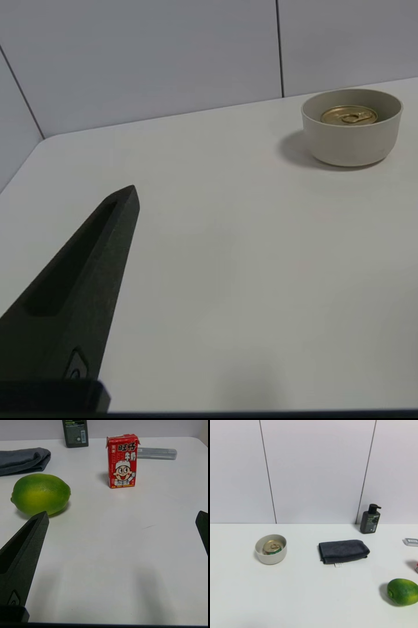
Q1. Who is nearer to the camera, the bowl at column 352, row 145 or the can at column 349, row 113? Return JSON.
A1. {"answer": "bowl"}

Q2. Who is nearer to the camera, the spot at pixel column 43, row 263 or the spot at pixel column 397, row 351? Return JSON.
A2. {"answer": "spot at pixel column 397, row 351"}

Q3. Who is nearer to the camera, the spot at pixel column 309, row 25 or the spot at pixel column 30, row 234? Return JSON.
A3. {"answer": "spot at pixel column 30, row 234"}

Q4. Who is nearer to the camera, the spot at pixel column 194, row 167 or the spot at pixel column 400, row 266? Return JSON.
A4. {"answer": "spot at pixel column 400, row 266"}

